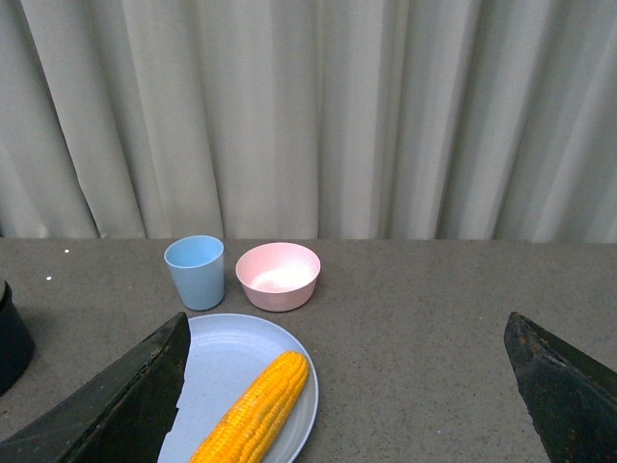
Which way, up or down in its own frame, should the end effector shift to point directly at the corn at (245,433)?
down
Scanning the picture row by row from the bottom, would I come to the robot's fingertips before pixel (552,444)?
no
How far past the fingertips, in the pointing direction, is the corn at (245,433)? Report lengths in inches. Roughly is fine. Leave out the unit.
5
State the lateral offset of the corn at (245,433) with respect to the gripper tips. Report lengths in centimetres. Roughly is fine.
6 to the left
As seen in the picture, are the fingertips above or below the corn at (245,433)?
above
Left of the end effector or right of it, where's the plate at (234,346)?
left
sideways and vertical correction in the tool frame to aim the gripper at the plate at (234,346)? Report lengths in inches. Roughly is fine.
4 to the left and 11 down
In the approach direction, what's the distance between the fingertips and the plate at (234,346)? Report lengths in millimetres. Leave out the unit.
263
